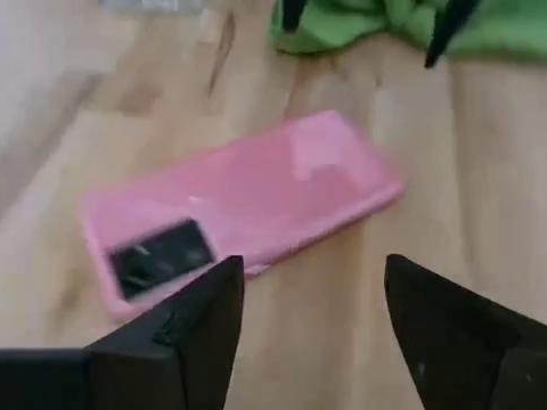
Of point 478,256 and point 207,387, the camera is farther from point 478,256.
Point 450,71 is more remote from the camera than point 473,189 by 65 mm.
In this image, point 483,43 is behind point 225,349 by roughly 191 mm.
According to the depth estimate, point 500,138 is 243 mm from the camera.
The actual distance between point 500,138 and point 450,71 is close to 71 mm.
